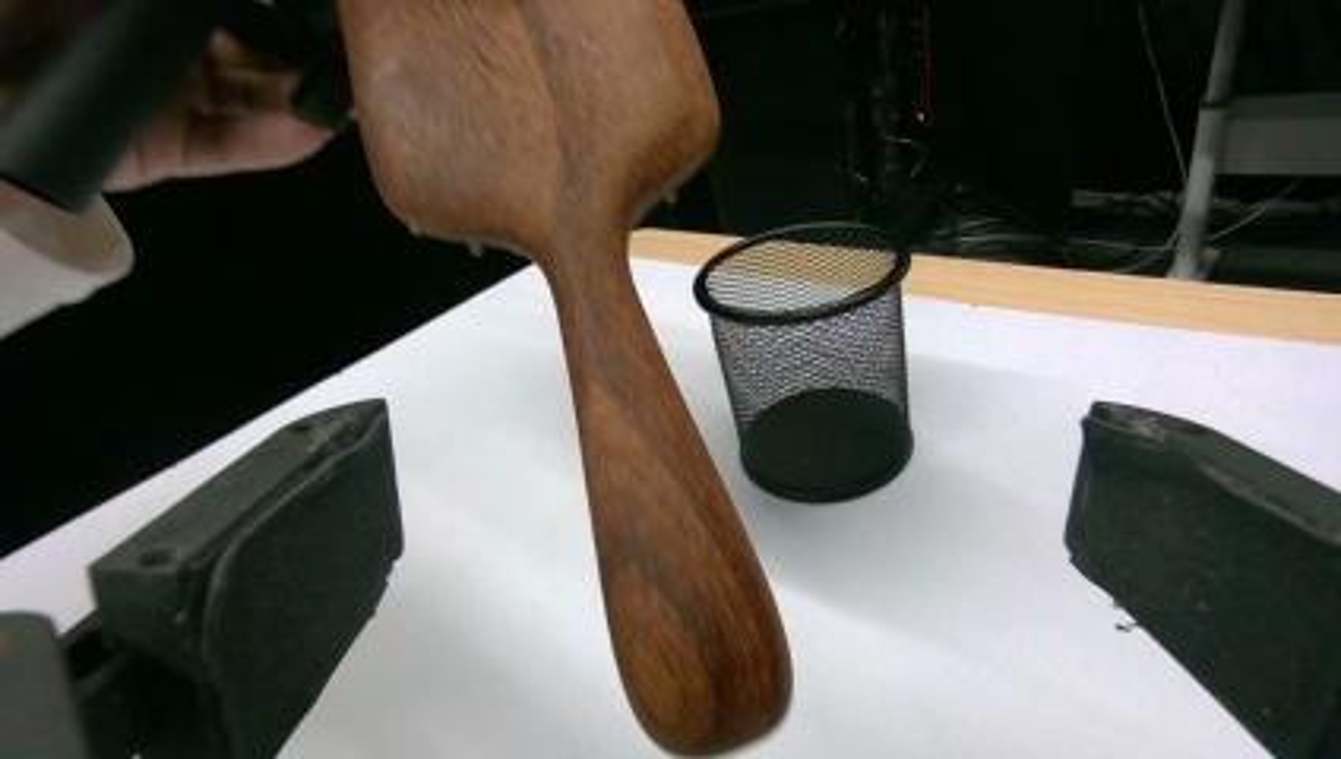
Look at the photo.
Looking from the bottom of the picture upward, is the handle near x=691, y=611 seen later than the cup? No
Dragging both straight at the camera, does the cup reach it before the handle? No
